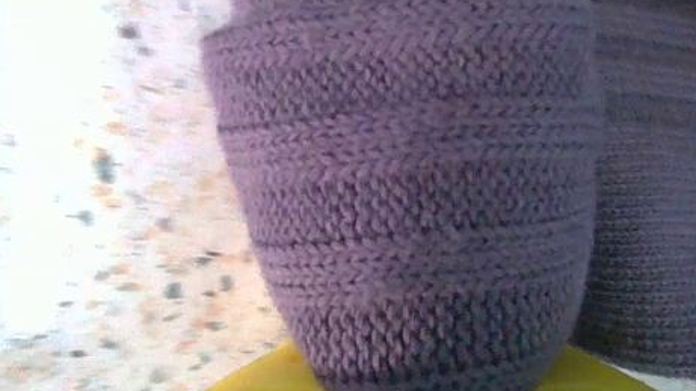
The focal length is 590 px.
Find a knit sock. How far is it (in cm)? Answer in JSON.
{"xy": [399, 68], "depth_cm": 5.7}
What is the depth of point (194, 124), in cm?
10.0
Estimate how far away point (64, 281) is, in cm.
10.0
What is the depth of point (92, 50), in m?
0.10
